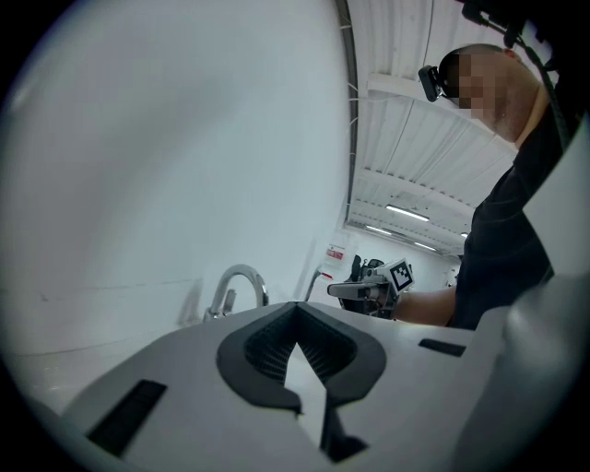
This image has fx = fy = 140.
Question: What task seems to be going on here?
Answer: A person seems to be operating hand-held grippers near a sink area, though the exact task isn't clear.

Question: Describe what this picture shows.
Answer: A fisheye view over a pale gripper with black jaws shows a curved faucet by a white wall and a person in a dark shirt wearing a head-mounted device, with a device bearing a black-and-white marker near their hand.

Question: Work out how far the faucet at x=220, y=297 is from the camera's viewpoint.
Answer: 11.5 inches

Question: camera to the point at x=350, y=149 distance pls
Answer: 80.6 inches

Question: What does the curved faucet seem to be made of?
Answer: Shiny, silvery metal

